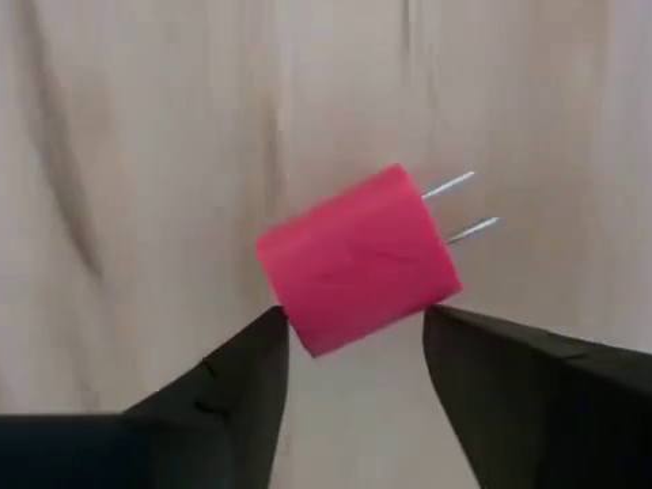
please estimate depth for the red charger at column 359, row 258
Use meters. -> 0.089 meters.
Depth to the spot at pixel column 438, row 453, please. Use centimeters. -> 13.8 centimeters.
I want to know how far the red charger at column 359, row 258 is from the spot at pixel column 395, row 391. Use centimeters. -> 6.3 centimeters.
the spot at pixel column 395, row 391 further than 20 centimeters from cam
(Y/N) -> N.
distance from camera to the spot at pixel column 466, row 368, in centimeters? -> 8.5 centimeters.
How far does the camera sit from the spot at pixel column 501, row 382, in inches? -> 2.9 inches.
